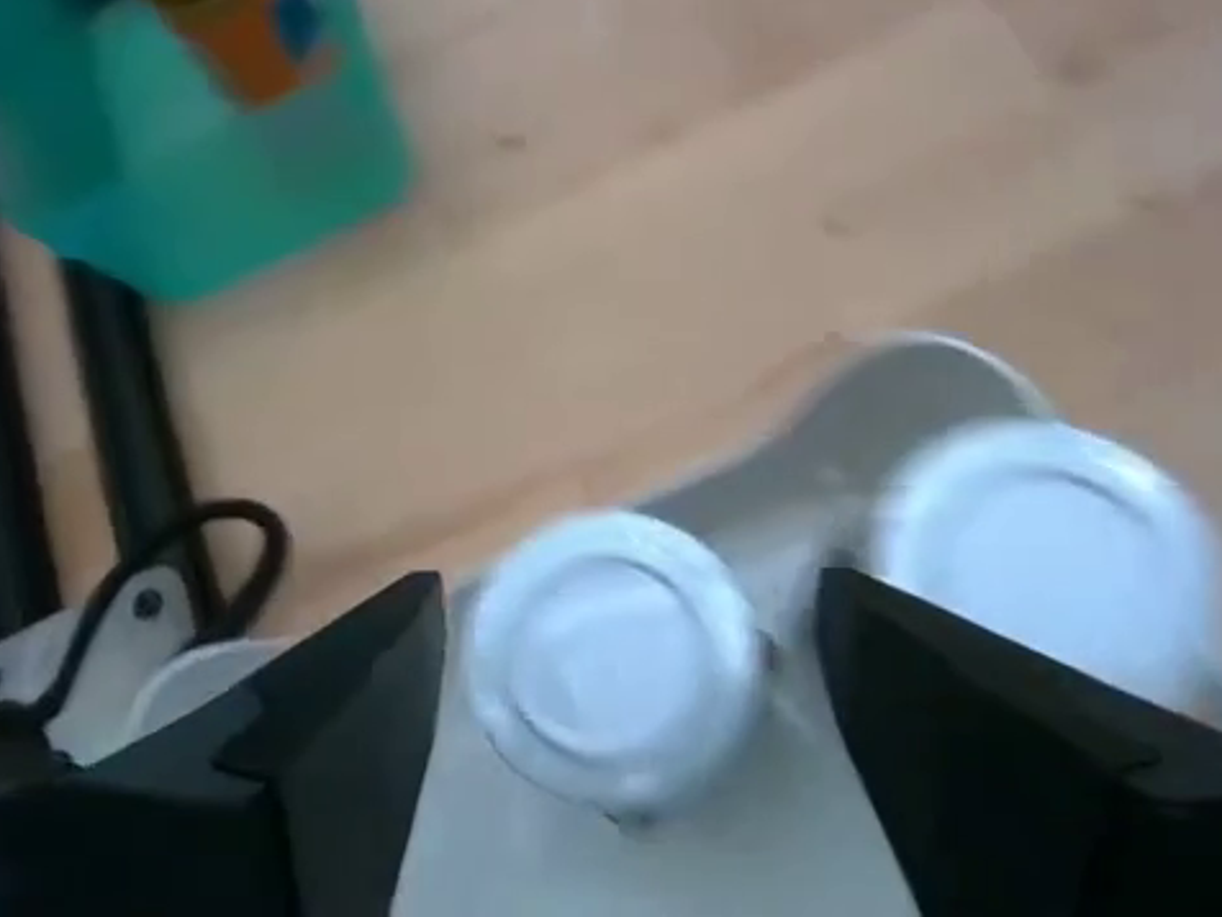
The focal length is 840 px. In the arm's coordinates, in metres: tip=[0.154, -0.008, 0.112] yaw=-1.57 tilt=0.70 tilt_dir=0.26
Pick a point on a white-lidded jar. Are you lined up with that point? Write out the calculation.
White-lidded jar: at (614, 661)
Going straight down, the gripper lands at: (637, 627)
Error right in the image ≈ -0.004 m
Error up in the image ≈ -0.005 m
Image right, in the arm's axes = (cos(yaw), sin(yaw)) = (cos(-1.57), sin(-1.57)) = (0.001, -1.000)
Image up, in the arm's axes = (-sin(yaw), cos(yaw)) = (1.000, 0.001)
Move = error right × image right + error up × image up = -0.004 × (0.001, -1.000) + (-0.005) × (1.000, 0.001) = (-0.005, 0.004) m
Target = tip + move = (0.154, -0.008) + (-0.005, 0.004) = (0.149, -0.004) m
Distance to move = √((-0.005)² + 0.004²) = 0.006 m
Lined up (within 0.02 m)? 0.006 < 0.02, so yes
